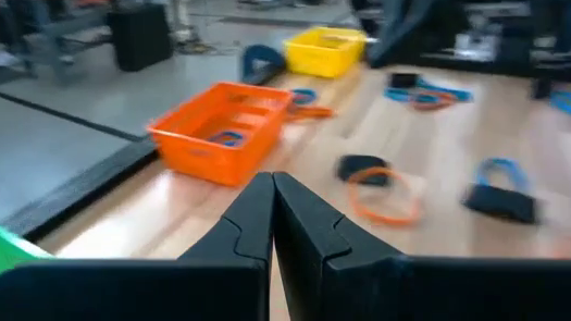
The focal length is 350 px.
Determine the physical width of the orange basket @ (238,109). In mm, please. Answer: About 124 millimeters, judging by the image.
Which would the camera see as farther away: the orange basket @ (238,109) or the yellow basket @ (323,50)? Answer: The yellow basket is the farther one.
